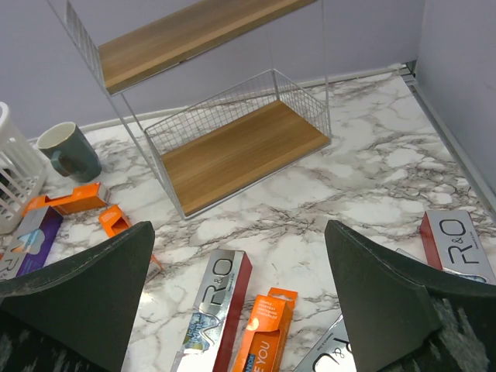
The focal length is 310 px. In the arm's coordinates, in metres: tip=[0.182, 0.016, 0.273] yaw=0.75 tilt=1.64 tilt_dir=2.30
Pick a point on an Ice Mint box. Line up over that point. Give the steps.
Ice Mint box: pixel (205, 352)
Spot straight below the gripper: (301, 367)
Gap right in the image ~ -0.097 m
Gap up in the image ~ 0.011 m
Image right, in the arm's axes = (cos(yaw), sin(yaw)) = (cos(0.75), sin(0.75)) = (0.732, 0.682)
Image up, in the arm's axes = (-sin(yaw), cos(yaw)) = (-0.682, 0.732)
Move = gap right * image right + gap up * image up = -0.097 * (0.732, 0.682) + 0.011 * (-0.682, 0.732) = (-0.079, -0.058) m
New position = tip + move = (0.182, 0.016) + (-0.079, -0.058) = (0.103, -0.042) m
Distance to move = sqrt((-0.079)**2 + (-0.058)**2) = 0.098 m
Already lined up (within 0.02 m)? 0.098 >= 0.02, so no
